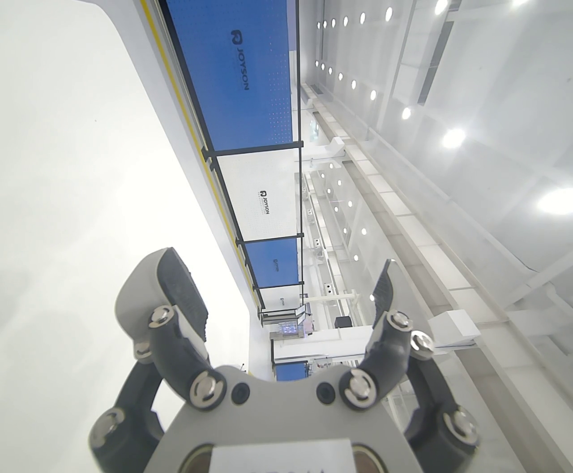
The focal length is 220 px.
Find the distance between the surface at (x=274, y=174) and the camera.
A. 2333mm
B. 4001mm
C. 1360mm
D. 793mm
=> A
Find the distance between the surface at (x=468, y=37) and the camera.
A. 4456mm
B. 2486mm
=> B
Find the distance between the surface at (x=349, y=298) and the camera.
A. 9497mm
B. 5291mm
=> B
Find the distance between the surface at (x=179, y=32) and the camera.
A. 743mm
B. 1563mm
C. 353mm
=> B
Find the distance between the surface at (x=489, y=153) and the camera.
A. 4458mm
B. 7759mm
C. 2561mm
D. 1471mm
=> C
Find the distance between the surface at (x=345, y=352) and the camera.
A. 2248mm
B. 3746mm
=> B
